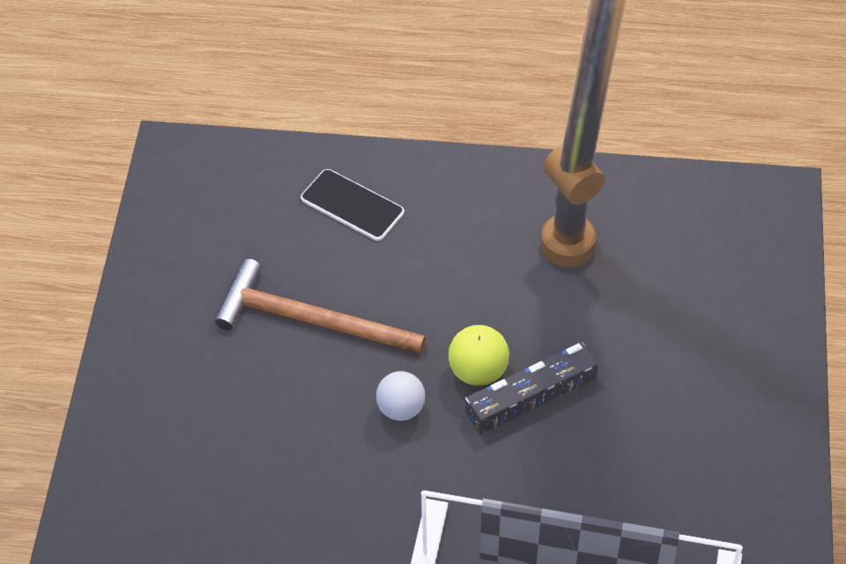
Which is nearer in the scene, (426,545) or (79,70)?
(426,545)

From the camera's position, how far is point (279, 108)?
3.825 metres

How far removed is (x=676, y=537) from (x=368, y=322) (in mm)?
588

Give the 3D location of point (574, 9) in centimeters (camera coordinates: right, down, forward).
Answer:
(32.4, -58.4, 398.2)

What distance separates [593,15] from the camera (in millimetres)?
2326

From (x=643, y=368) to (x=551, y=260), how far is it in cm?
22.0

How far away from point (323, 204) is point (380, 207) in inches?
3.31

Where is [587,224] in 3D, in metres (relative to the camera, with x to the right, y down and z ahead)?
(0.238, -0.084, 2.695)

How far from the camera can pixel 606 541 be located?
2.274 m

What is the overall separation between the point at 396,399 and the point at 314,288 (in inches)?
10.39

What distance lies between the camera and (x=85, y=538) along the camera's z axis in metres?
2.441

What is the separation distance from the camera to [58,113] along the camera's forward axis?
12.546 ft

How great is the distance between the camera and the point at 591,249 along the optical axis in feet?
8.803

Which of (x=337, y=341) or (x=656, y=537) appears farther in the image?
(x=337, y=341)

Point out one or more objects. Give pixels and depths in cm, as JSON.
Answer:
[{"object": "phone", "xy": [352, 204], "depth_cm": 275.5}, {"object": "hammer", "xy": [306, 313], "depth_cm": 262.2}]

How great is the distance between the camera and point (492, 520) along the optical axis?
229.1 cm

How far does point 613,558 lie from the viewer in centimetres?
229.9

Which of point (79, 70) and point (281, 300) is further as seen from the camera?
point (79, 70)
